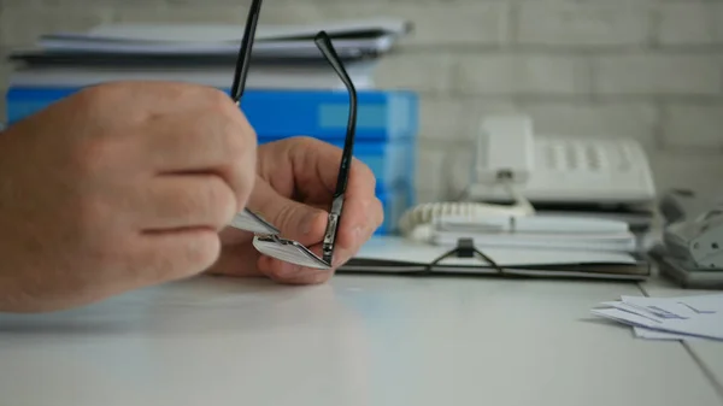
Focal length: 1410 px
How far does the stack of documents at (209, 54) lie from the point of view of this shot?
Approximately 118.7 cm
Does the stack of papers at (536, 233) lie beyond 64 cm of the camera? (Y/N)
Y
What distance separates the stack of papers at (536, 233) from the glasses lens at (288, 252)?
Approximately 29.7 cm
